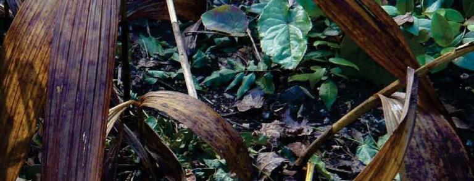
Which is farther out, the twig at column 254, row 46 or the dead leaf fragment at column 269, row 161?
The twig
Need the green leaf at column 226, row 20's length.
About 7 centimetres
need width of the green leaf at column 226, row 20
About 4 centimetres
How long is the twig at column 254, row 46 in actual size?
About 5 centimetres
